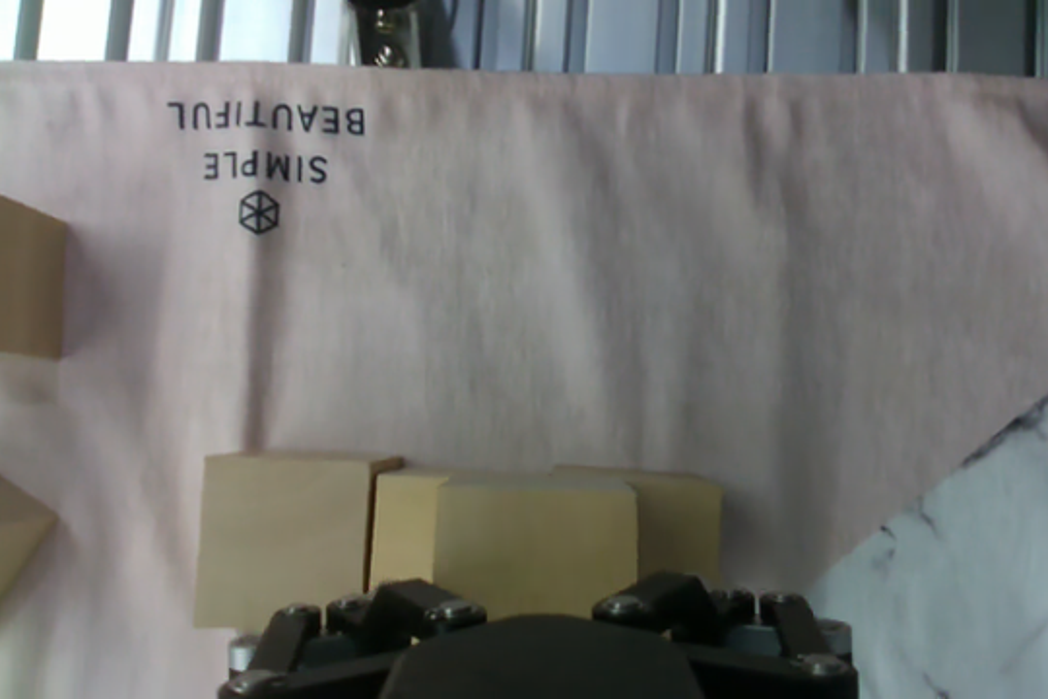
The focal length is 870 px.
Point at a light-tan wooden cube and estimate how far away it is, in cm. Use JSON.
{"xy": [288, 501], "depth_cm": 30.9}
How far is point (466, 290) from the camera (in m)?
0.372
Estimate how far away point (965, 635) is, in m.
0.361
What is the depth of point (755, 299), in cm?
37.1
